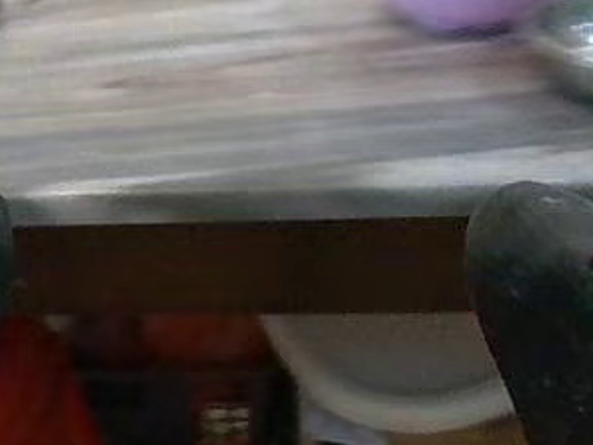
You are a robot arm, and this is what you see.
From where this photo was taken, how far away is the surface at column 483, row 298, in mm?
102
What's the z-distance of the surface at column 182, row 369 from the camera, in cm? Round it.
99
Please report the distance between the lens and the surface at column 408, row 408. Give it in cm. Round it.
83
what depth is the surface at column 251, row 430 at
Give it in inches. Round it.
41
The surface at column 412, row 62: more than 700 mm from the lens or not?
nope
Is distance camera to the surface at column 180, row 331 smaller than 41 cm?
nope
